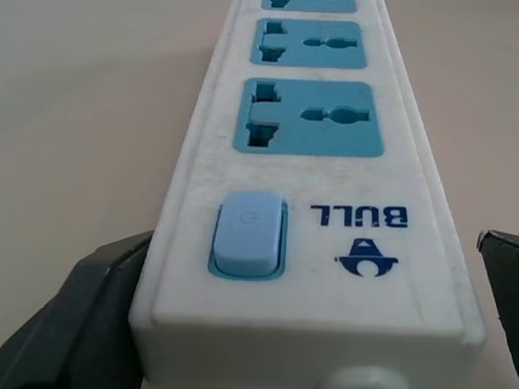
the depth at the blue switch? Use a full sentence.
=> Judging by eye, the blue switch is 7.6 centimetres from the camera.
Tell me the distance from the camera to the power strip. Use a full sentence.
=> The camera sees the power strip at a depth of 7.5 centimetres.
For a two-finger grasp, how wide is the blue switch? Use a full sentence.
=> The real width of the blue switch is roughly 1.1 centimetres.
